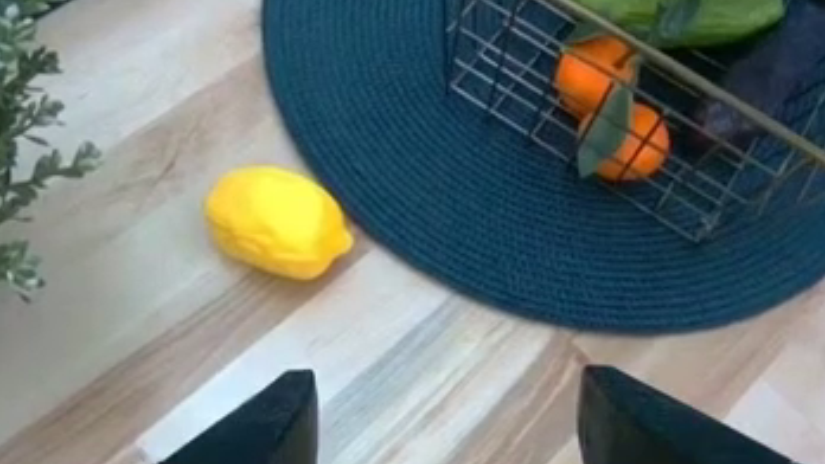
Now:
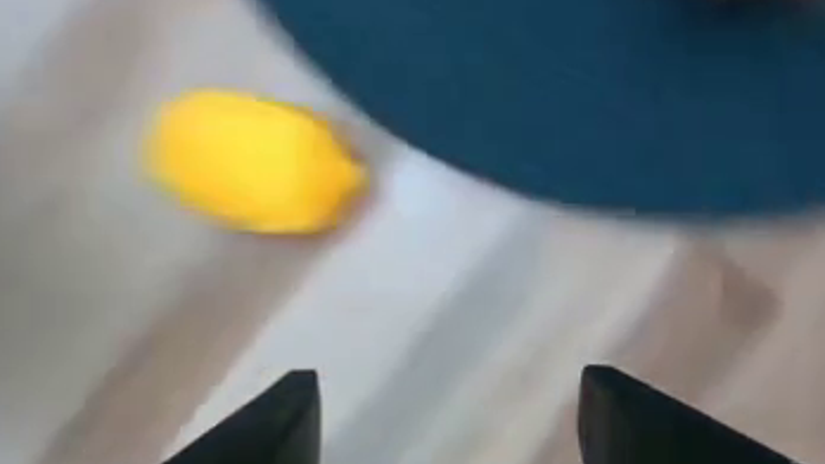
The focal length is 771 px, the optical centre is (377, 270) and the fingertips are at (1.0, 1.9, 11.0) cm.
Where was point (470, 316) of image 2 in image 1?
[401, 362]
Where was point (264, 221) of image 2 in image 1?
[284, 253]
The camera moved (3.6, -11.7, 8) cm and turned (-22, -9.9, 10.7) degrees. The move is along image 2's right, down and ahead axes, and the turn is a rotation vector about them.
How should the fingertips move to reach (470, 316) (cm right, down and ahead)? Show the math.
Match in image 1: (401, 362)
Lens distortion: small
Corrected for the turn = (401, 362) rotated by (22, 9.9, -10.7) degrees = (529, 41)
Shift in y = 41 - 316 = -275 px
Pixels from centre = 41 - 270 = -229 px
Depth = (focal length * move down - pixels from centre * move ahead) / shift = (771 * (-11.7) - (-229) * 8) / (-275) = (-9020.7 - (-1832)) / (-275) = -7188.7 / (-275) = 26.1 cm
Right of the camera = (x - centre x) * depth / focal length = (470 - 377) * 26.1 / 771 = 3.1 cm
Down from the camera = (y - centre y) * depth / focal length = (316 - 270) * 26.1 / 771 = 1.6 cm
Offset = (right, down, depth) - fingertips = (3.1, 1.6, 26.1) - (1.0, 1.9, 11.0) = (2.1, -0.3, 15.1) cm
Would closing now pinch that exact spot? no
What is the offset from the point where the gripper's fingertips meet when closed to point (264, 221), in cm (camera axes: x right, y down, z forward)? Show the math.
Match in image 1: (284, 253)
Lens distortion: small
Corrected for the turn = (284, 253) rotated by (22, 9.9, -10.7) degrees = (385, -52)
Shift in y = -52 - 221 = -273 px
Pixels from centre = -52 - 270 = -322 px
Depth = (focal length * move down - pixels from centre * move ahead) / shift = (771 * (-11.7) - (-322) * 8) / (-273) = (-9020.7 - (-2576)) / (-273) = -6444.7 / (-273) = 23.6 cm
Right of the camera = (x - centre x) * depth / focal length = (264 - 377) * 23.6 / 771 = -3.5 cm
Down from the camera = (y - centre y) * depth / focal length = (221 - 270) * 23.6 / 771 = -1.5 cm
Offset = (right, down, depth) - fingertips = (-3.5, -1.5, 23.6) - (1.0, 1.9, 11.0) = (-4.5, -3.4, 12.6) cm
Would closing now pinch that exact spot? no
